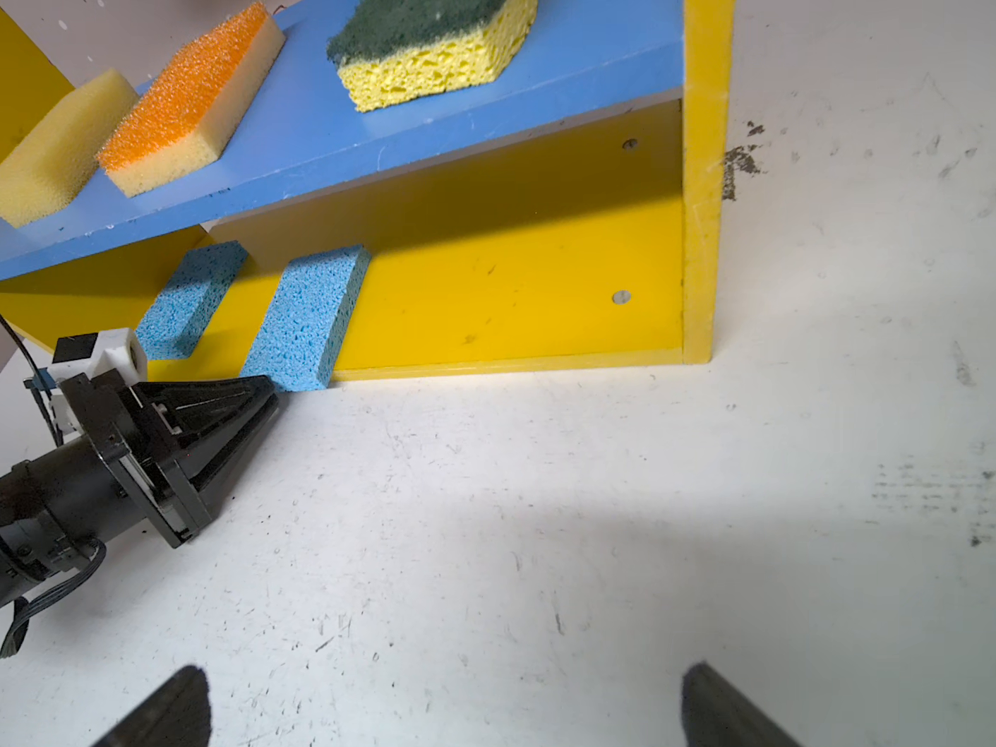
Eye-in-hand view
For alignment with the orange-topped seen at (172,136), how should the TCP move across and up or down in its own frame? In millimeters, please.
The sideways and vertical offset from the gripper's axis to the orange-topped seen at (172,136) is 134 millimeters to the left and 99 millimeters up.
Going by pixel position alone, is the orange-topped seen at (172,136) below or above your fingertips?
The orange-topped seen at (172,136) appears above the fingertips in the photo.
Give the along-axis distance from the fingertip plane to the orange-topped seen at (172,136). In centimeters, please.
About 19.9 centimeters.
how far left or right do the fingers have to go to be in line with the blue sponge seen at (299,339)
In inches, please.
Estimate: 4.2 inches to the left.
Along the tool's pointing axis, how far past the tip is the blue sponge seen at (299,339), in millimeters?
About 266 millimeters along the axis.
